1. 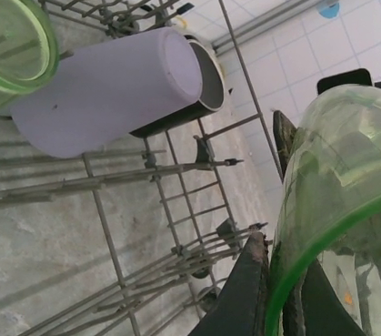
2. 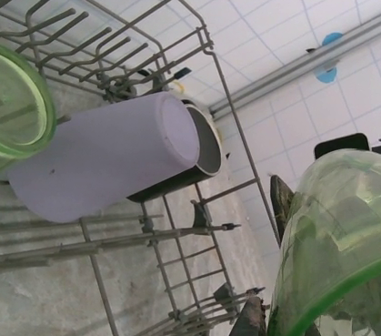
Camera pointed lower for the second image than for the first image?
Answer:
no
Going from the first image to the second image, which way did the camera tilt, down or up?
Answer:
up
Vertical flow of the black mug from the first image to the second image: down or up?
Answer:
down
